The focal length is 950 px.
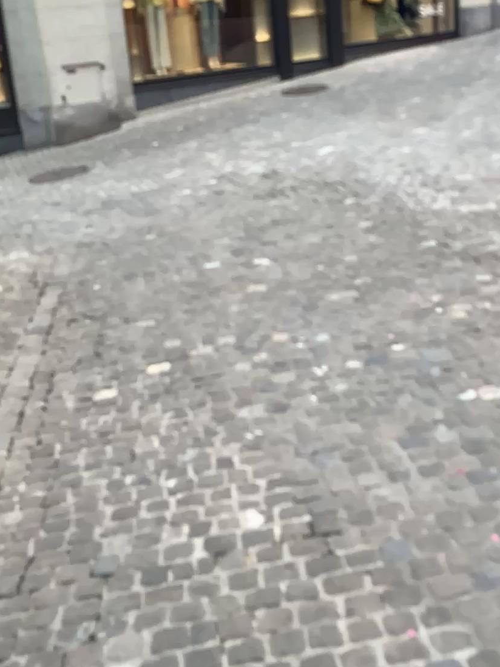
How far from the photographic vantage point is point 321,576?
265cm

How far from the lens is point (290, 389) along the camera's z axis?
393 cm

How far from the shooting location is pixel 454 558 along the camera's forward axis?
2.61 metres

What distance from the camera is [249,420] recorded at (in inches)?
145

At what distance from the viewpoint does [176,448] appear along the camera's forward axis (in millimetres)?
3571

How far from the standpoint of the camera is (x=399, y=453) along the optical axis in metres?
3.25

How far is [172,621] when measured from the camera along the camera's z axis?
2.57m

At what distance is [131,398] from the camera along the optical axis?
4138mm

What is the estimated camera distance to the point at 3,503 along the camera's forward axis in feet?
11.1

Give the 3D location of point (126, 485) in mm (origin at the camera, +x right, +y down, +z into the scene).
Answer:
(-424, 519, 3362)

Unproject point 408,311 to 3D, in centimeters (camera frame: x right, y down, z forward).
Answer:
(77, -10, 461)

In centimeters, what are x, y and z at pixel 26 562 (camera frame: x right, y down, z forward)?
(-67, 69, 298)
